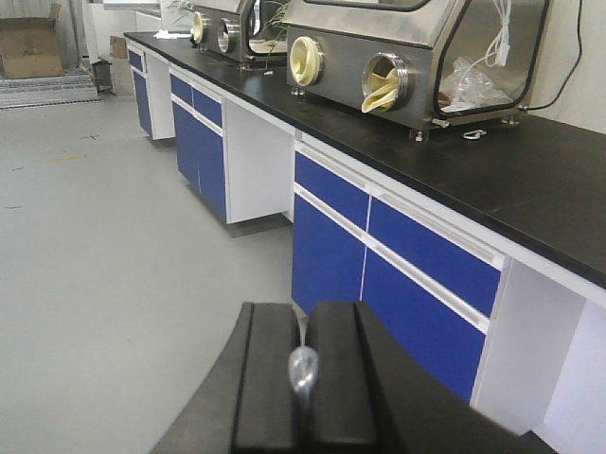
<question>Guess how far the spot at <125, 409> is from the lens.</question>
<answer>approx. 1.33 meters</answer>
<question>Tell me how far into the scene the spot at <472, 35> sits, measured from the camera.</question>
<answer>approx. 1.20 meters</answer>
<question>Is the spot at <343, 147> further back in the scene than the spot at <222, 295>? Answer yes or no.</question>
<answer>no</answer>
